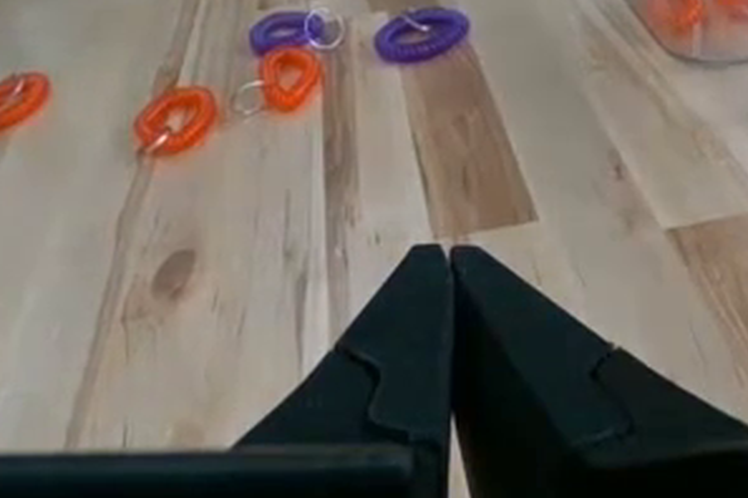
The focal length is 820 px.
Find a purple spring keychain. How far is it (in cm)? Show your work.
Position in the image: (424, 31)
Edges: (376, 35), (464, 35)
Size in the image = 464 - 376 = 88 px
True size: about 5.5 cm
Depth = focal length * true size / size in the image = 820 * 5.5 / 88 = 51.2 cm
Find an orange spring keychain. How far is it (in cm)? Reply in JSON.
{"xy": [290, 61], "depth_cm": 49.1}
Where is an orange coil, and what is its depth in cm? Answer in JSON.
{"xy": [676, 8], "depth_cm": 44.0}
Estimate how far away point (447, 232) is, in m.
0.343
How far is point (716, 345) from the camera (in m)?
0.270
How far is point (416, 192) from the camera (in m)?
0.369
